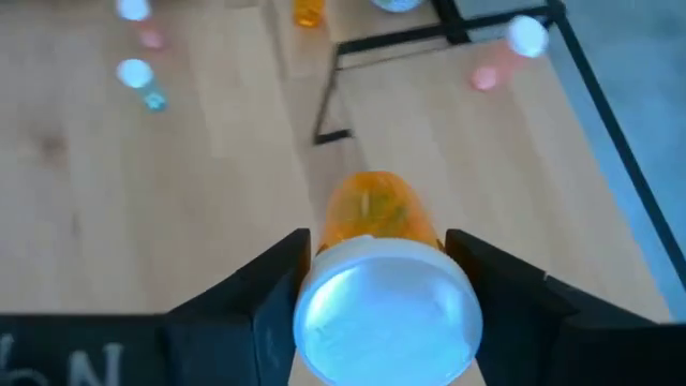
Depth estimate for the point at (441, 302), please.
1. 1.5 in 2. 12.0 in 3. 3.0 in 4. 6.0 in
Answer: 3.
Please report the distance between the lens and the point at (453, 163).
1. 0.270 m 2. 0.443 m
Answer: 1.
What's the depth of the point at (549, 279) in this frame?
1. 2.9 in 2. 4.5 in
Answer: 1.
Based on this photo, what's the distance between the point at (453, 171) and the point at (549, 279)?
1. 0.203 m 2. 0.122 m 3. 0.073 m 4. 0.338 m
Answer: 1.
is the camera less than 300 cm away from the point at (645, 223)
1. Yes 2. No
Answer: 1.
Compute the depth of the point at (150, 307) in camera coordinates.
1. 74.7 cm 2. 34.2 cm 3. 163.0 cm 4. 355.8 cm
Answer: 2.
